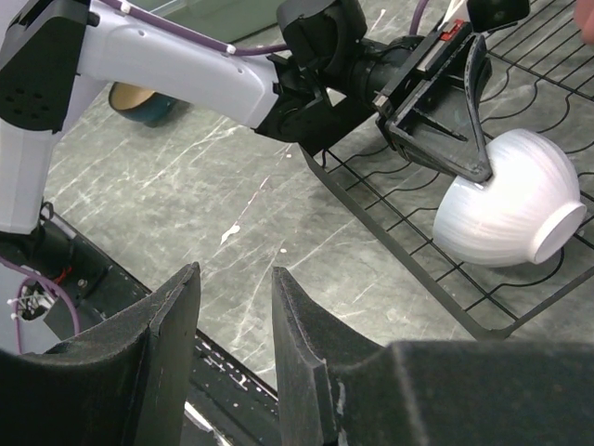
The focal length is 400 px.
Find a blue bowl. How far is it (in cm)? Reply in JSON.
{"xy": [145, 106], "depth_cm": 65.2}
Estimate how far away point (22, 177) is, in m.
0.44
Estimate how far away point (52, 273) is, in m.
0.59
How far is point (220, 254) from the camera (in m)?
0.52
